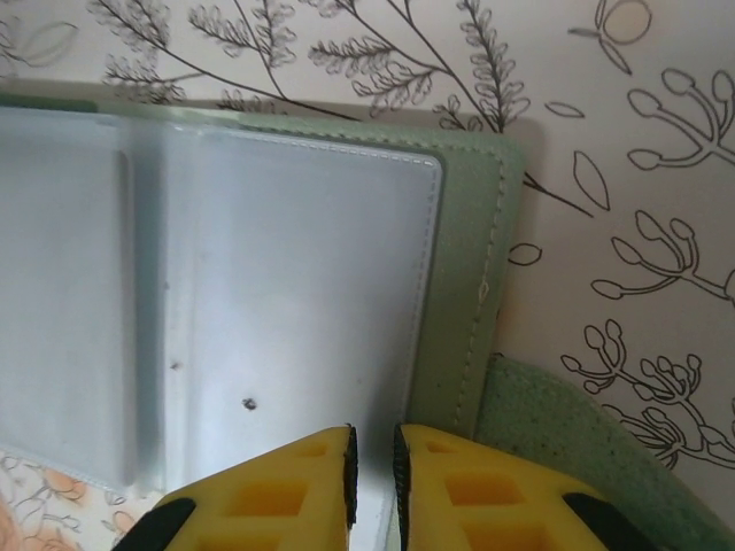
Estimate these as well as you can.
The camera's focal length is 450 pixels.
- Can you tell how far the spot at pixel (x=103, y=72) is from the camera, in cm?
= 10.9
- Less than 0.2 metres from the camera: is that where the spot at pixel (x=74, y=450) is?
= yes
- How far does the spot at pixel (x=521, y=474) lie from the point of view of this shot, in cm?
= 6.8
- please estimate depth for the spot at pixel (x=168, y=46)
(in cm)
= 10.2
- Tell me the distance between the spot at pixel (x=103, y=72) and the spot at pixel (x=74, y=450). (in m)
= 0.104
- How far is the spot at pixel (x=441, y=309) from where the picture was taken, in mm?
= 87
